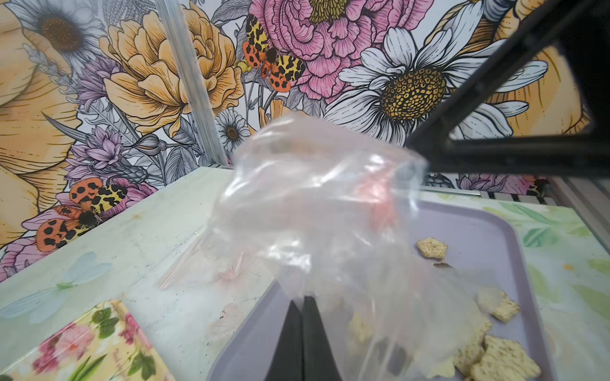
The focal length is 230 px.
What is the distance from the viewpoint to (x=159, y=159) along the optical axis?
1.833 feet

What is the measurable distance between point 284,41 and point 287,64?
40mm

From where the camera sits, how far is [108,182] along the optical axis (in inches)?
18.49

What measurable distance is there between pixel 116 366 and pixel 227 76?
1.755ft

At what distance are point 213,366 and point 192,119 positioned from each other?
1.918ft

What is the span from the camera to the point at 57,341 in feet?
0.752

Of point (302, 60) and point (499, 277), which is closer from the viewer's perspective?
point (499, 277)

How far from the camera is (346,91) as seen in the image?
450 mm

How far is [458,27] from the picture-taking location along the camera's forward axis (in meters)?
0.336

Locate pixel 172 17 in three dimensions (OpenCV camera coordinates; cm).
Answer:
(-31.0, -37.9, 52.1)

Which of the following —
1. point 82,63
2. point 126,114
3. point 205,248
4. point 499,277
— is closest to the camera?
point 499,277

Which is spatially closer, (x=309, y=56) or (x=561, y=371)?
(x=561, y=371)

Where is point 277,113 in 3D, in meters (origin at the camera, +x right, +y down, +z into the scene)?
(-0.065, -0.174, 0.540)

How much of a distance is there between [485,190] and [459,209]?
0.161 metres

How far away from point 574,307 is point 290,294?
0.880 feet

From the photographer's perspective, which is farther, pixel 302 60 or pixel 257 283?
pixel 302 60

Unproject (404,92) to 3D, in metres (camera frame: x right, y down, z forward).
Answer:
(0.178, -0.166, 0.406)

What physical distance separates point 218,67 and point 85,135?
0.992 ft

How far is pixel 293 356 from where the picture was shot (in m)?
0.067

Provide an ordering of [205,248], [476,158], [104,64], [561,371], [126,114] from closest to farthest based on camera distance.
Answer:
[476,158] → [561,371] → [205,248] → [104,64] → [126,114]

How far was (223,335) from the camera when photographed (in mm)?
223

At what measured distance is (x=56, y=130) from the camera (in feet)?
1.287

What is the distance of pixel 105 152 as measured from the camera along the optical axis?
1.507ft
